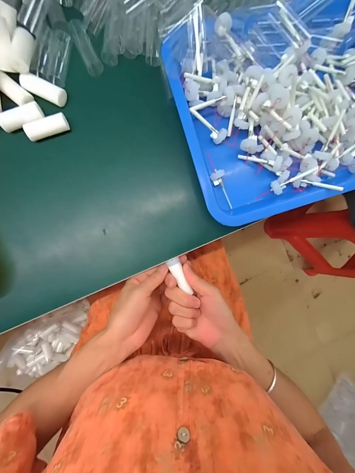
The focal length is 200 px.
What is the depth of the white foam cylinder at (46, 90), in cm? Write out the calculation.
Opposite edges: (19, 77), (67, 100)
True size ≈ 6.8 cm
Size in the image = √((67 - 19)² + (100 - 77)²) = 53 px
Depth = focal length × true size / size in the image = 200 × 6.8 / 53 = 25.7 cm
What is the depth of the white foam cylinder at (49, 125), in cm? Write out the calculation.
Opposite edges: (25, 134), (67, 120)
True size ≈ 5.6 cm
Size in the image = √((67 - 25)² + (134 - 120)²) = 44 px
Depth = focal length × true size / size in the image = 200 × 5.6 / 44 = 25.5 cm
